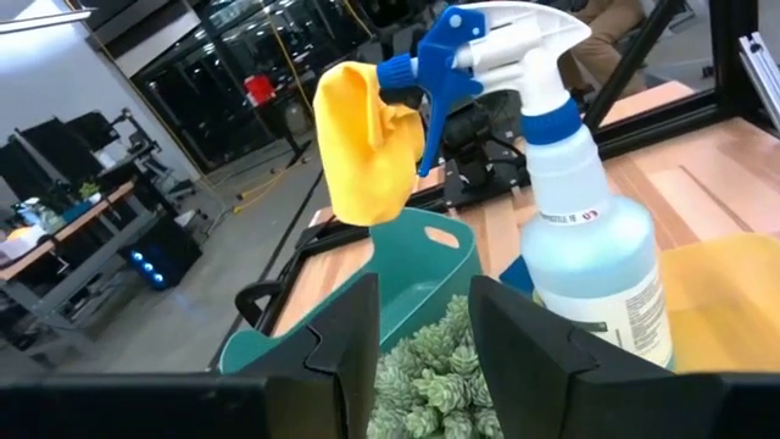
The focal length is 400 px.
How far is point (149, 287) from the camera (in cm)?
339.8
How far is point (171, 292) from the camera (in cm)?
312.6
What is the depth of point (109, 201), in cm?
307.4
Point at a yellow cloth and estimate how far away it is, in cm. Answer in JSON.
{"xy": [369, 129], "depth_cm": 32.0}
